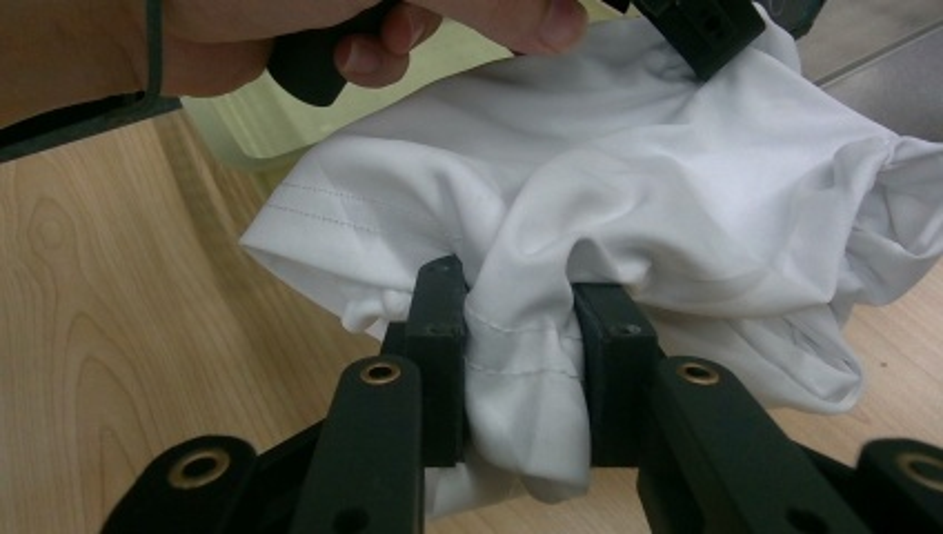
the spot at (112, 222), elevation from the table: 0 cm.
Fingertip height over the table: 12 cm.
